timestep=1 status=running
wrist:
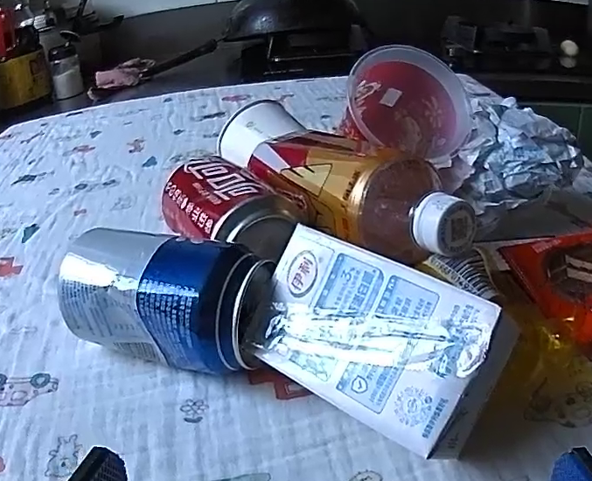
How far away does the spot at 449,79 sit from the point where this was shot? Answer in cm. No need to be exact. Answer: approximately 36 centimetres
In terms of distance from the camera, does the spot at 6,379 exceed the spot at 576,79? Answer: nope
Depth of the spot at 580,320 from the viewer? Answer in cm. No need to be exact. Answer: approximately 24 centimetres
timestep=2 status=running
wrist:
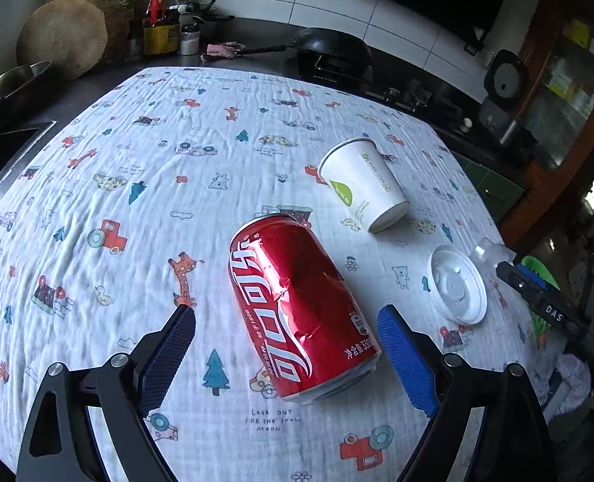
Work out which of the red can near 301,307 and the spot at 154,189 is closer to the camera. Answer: the red can near 301,307
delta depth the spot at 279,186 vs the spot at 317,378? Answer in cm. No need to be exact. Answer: approximately 16 centimetres
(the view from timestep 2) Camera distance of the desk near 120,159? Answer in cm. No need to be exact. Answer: approximately 24 centimetres
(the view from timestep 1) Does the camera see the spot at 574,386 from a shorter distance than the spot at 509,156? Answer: yep
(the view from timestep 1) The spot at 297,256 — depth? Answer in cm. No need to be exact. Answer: approximately 24 centimetres
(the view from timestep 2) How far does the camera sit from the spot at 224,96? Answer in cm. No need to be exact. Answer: approximately 39 centimetres
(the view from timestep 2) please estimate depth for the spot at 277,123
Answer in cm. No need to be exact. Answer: approximately 35 centimetres
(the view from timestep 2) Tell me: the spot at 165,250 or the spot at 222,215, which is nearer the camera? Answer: the spot at 165,250
